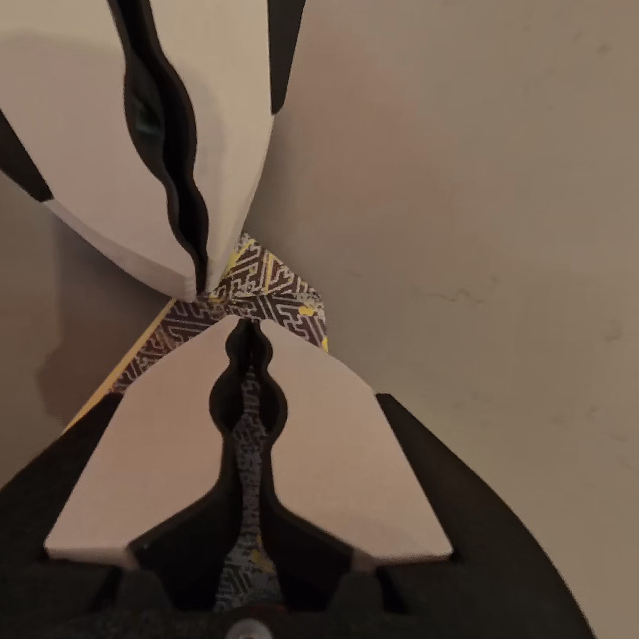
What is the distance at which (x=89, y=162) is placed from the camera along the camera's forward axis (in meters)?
0.086

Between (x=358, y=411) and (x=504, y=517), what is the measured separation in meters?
0.032

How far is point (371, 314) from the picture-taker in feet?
0.495

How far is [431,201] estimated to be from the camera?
6.15 inches

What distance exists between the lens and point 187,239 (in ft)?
0.398

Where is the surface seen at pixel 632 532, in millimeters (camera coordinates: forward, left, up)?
(158, -106, -75)

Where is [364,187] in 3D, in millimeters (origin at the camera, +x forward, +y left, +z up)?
(153, -14, 44)

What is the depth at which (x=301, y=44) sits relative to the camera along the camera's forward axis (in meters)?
0.153

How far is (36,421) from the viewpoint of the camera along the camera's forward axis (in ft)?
0.431

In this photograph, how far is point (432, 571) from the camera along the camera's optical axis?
2.42 inches

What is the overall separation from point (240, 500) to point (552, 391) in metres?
0.123

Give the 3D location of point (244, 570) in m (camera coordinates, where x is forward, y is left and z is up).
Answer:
(0.138, 0.027, -0.089)

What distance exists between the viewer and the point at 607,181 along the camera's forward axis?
0.540ft

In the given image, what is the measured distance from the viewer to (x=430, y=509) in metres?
0.071
